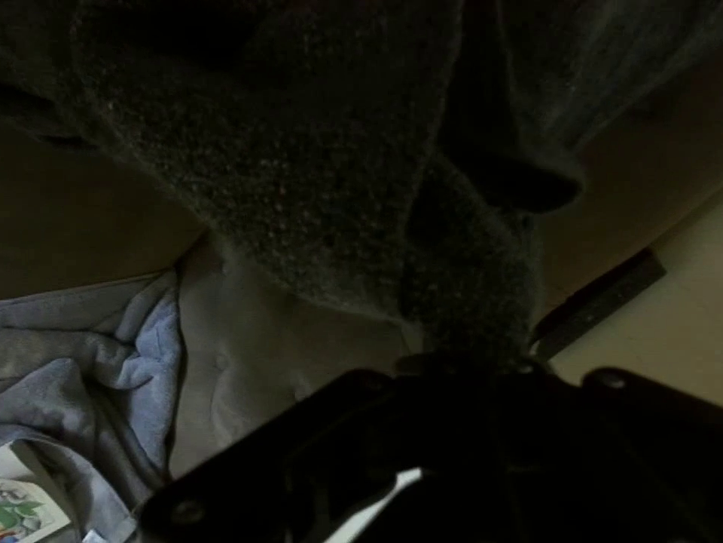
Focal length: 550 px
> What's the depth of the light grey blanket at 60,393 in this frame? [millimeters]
704mm
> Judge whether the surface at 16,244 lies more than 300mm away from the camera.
yes
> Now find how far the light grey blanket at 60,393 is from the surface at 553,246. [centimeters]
62.1cm
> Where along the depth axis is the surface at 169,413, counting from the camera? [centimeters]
76.6cm
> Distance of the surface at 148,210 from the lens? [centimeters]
68.0cm
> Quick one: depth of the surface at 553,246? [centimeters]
53.8cm
